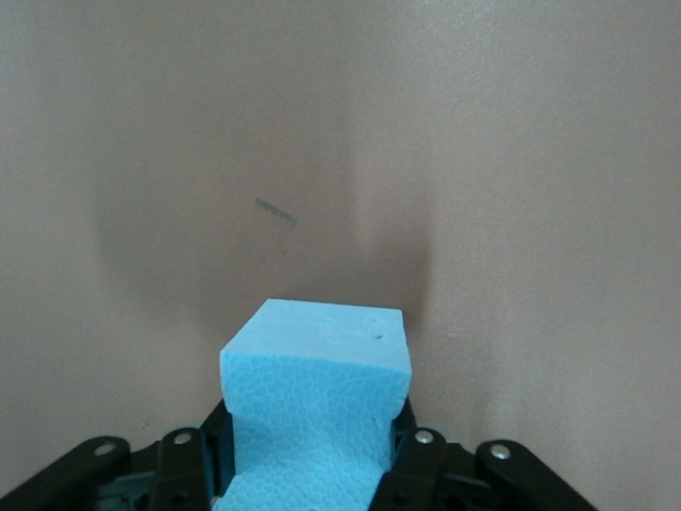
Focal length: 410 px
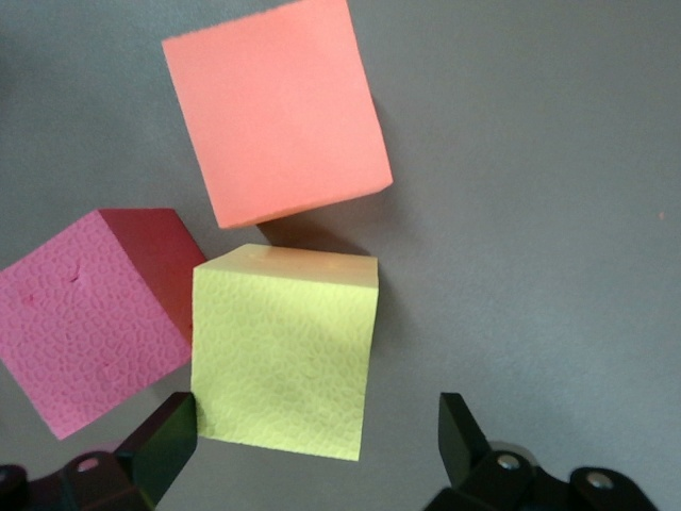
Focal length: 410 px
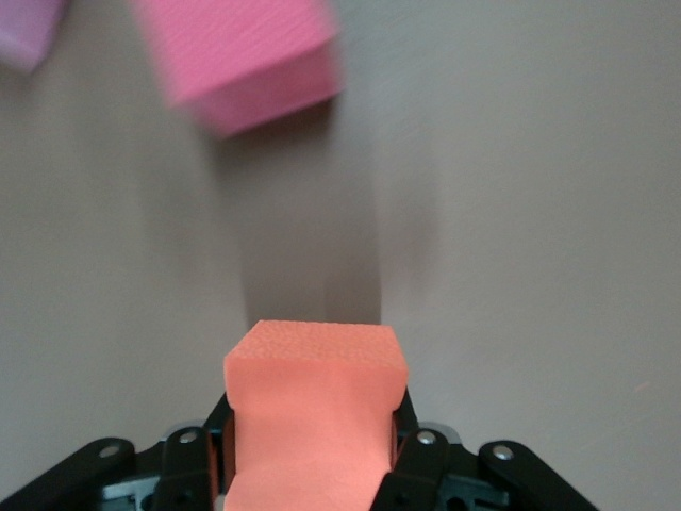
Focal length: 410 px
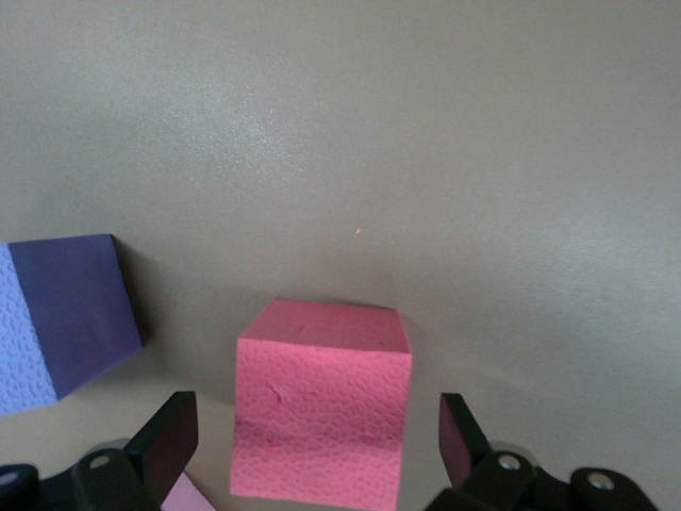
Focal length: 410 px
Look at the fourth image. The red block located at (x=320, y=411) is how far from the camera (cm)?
It's 14.2 cm away.
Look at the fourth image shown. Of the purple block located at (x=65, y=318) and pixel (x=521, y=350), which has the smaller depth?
It looks like the purple block located at (x=65, y=318) is nearer.
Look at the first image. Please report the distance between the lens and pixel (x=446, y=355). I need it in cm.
About 18.0 cm.
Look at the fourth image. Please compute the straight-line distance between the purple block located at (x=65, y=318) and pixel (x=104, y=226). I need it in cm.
Approximately 5.6 cm.
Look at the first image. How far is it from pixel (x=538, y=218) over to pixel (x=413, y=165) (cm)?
That's roughly 5.7 cm.
